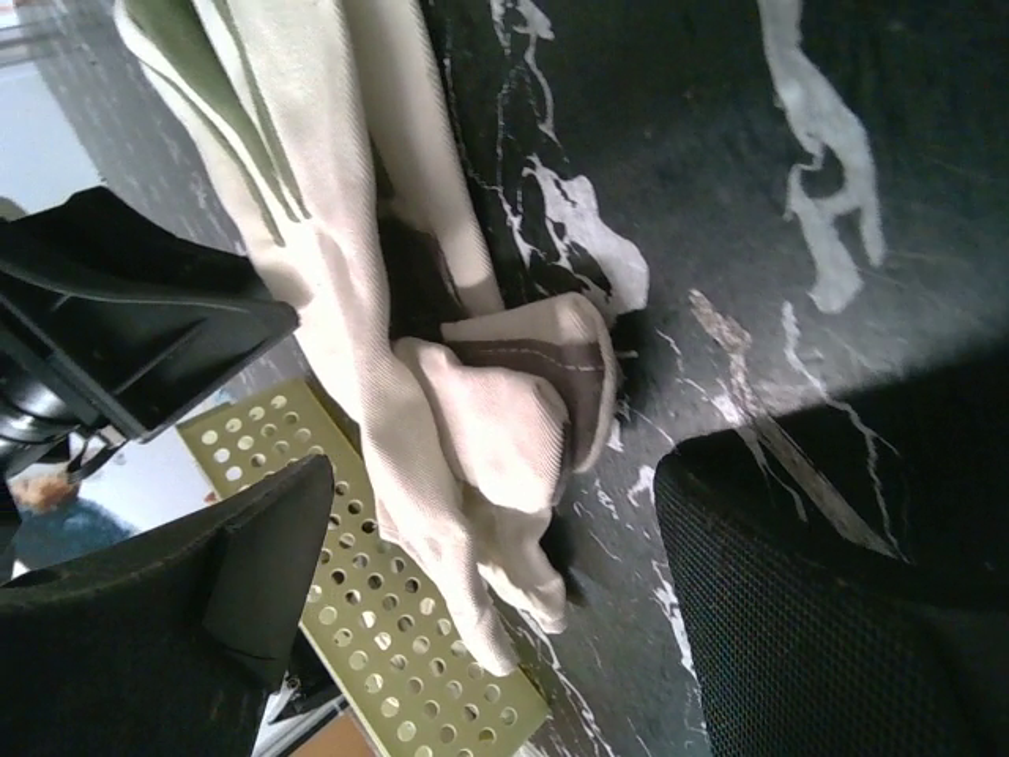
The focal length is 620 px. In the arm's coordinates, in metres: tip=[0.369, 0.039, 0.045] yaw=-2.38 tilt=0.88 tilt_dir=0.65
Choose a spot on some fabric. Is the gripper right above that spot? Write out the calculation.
Fabric: pixel (286, 90)
Spot straight below the gripper: (511, 455)
Offset right in the image ≈ -0.077 m
Offset up in the image ≈ 0.067 m
Image right, in the arm's axes = (cos(yaw), sin(yaw)) = (cos(-2.38), sin(-2.38)) = (-0.724, -0.690)
Image up, in the arm's axes = (-sin(yaw), cos(yaw)) = (0.690, -0.724)
Move = offset right * image right + offset up * image up = -0.077 * (-0.724, -0.690) + 0.067 * (0.690, -0.724) = (0.102, 0.005) m
Goal = tip + move = (0.369, 0.039) + (0.102, 0.005) = (0.471, 0.044) m
Distance to move = sqrt(0.102^2 + 0.005^2) = 0.102 m
Lined up (within 0.02 m)? 0.102 >= 0.02, so no
